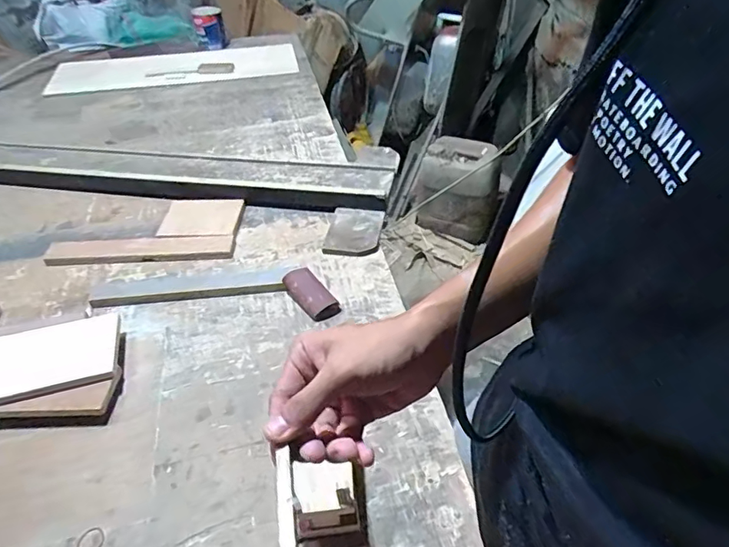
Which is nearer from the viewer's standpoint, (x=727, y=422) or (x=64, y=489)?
(x=727, y=422)

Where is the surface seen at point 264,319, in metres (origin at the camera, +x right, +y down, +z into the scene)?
(-0.176, 0.081, 0.883)

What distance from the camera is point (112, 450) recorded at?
2.319 ft

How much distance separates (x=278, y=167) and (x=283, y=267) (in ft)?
1.129

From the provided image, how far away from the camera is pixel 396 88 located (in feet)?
6.639

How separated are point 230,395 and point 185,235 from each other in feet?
1.355

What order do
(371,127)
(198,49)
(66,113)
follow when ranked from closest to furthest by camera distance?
1. (66,113)
2. (198,49)
3. (371,127)

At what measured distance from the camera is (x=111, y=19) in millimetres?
2130

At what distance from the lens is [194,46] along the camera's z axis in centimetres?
185.8

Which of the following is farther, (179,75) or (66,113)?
(179,75)

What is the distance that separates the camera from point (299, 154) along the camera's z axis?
4.250 feet

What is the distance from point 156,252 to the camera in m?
1.002

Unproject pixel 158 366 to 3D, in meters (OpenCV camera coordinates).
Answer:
(-0.334, 0.150, 0.810)

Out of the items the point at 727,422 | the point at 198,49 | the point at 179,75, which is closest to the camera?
the point at 727,422

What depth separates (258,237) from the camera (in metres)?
1.040

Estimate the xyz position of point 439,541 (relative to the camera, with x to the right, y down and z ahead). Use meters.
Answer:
(0.090, 0.321, 0.600)

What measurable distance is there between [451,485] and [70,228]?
0.947 m

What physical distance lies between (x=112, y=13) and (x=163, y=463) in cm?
215.6

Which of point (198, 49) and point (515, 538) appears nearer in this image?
point (515, 538)

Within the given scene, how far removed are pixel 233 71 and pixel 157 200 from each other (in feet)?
2.518

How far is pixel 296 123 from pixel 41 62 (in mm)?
958

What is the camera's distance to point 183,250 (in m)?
1.007

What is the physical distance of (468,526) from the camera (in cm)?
61.0
